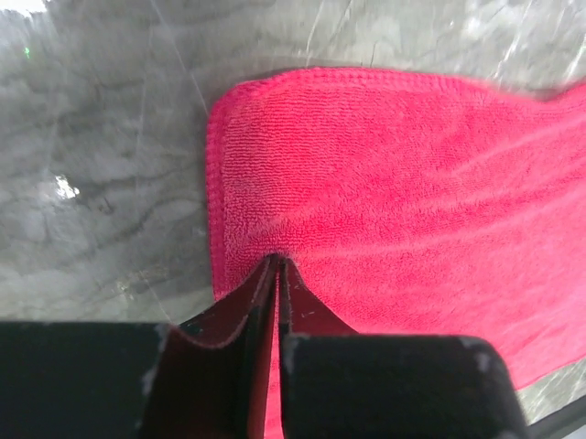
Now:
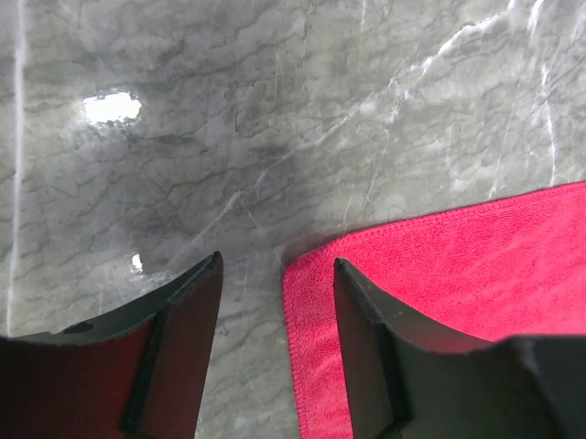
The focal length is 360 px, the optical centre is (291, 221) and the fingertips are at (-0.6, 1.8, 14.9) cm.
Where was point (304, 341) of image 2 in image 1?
[232, 233]
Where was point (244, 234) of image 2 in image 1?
[136, 31]
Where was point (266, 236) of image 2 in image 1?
[178, 45]
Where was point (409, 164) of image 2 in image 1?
out of view
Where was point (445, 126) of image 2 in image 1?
out of view
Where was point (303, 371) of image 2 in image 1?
[228, 278]
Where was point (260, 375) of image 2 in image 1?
[167, 280]
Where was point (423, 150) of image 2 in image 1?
out of view
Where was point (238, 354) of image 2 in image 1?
[131, 245]
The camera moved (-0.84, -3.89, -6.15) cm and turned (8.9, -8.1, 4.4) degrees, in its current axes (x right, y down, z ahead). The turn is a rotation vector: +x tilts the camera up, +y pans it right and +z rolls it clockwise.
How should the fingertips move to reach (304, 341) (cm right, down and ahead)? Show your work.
Same point in image 1: (232, 233)
Lens distortion: small
Corrected for the turn = (232, 233) rotated by (-8.9, 8.1, -4.4) degrees = (286, 292)
Shift in y = 292 − 341 = -49 px
Pixels from centre = 292 − 221 = 71 px
Depth = (focal length × move down − pixels from centre × move ahead) / shift = (360 × (-3.89) − 71 × (-6.15)) / (-49) = (-1400.4 − (-436.65)) / (-49) = -963.75 / (-49) = 19.7 cm
Right of the camera = (x − centre x) × depth / focal length = (304 − 291) × 19.7 / 360 = 0.7 cm
Down from the camera = (y − centre y) × depth / focal length = (341 − 221) × 19.7 / 360 = 6.6 cm
From the fingertips = (right, down, depth) − fingertips = (0.7, 6.6, 19.7) − (-0.6, 1.8, 14.9) = (1.3, 4.8, 4.8) cm
Between the fingers? no
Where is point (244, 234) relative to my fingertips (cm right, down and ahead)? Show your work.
Same point in image 1: (136, 31)
Lens distortion: small
Corrected for the turn = (136, 31) rotated by (-8.9, 8.1, -4.4) degrees = (190, 114)
Shift in y = 114 − 234 = -120 px
Pixels from centre = 114 − 221 = -107 px
Depth = (focal length × move down − pixels from centre × move ahead) / shift = (360 × (-3.89) − (-107) × (-6.15)) / (-120) = (-1400.4 − 658.05) / (-120) = -2058.45 / (-120) = 17.2 cm
Right of the camera = (x − centre x) × depth / focal length = (244 − 291) × 17.2 / 360 = -2.2 cm
Down from the camera = (y − centre y) × depth / focal length = (234 − 221) × 17.2 / 360 = 0.6 cm
From the fingertips = (right, down, depth) − fingertips = (-2.2, 0.6, 17.2) − (-0.6, 1.8, 14.9) = (-1.6, -1.2, 2.3) cm
Between the fingers? no
